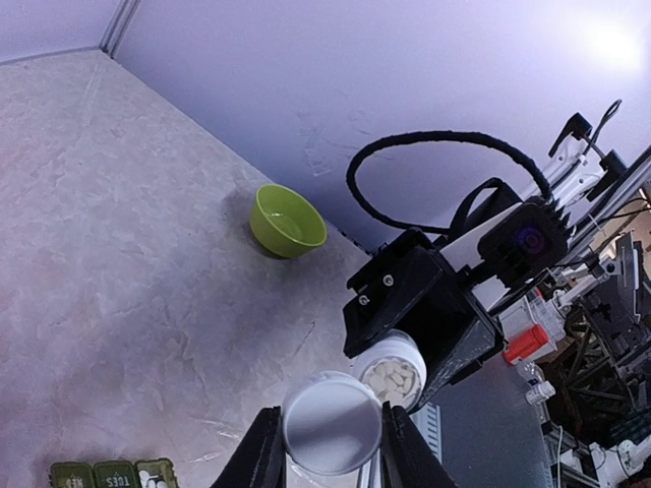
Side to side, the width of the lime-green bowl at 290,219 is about 10cm.
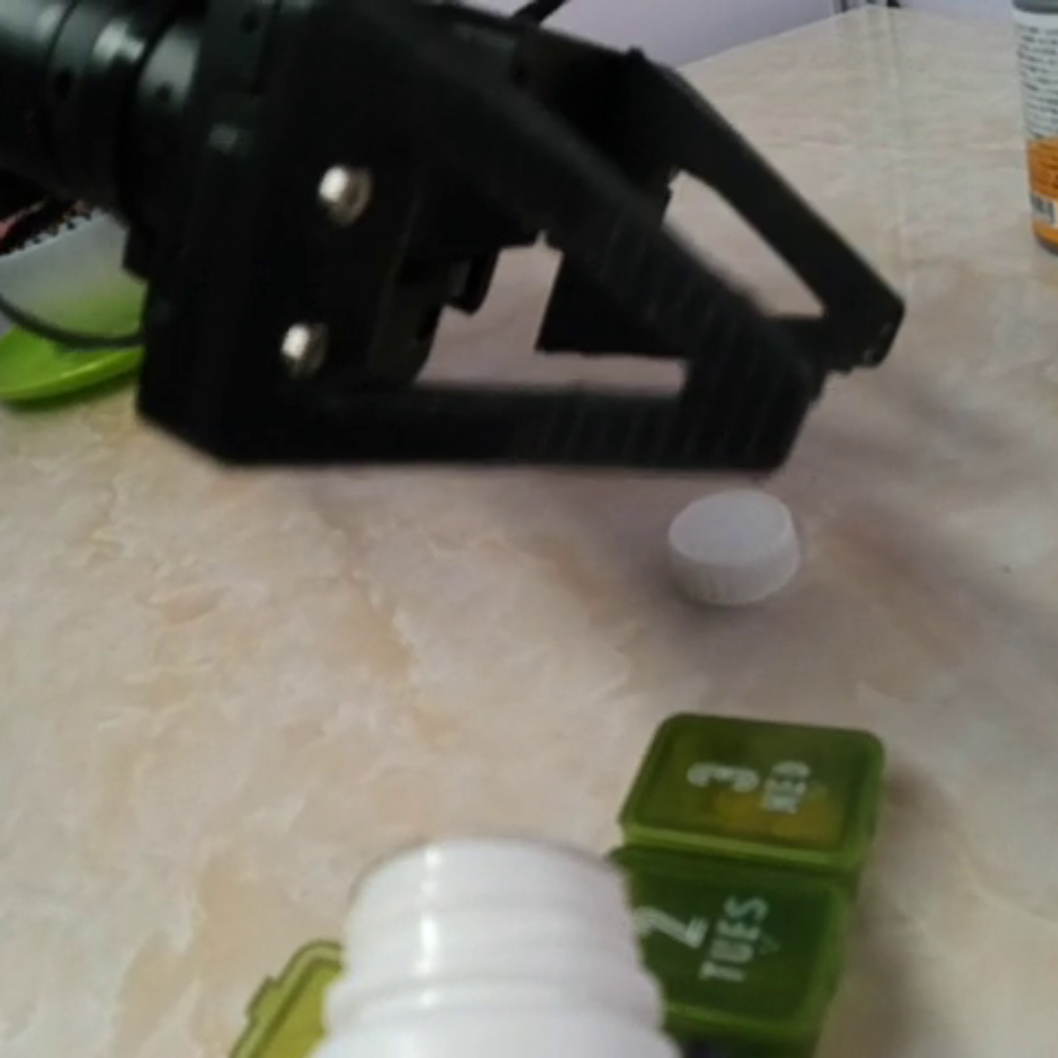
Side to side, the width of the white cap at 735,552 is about 3cm.
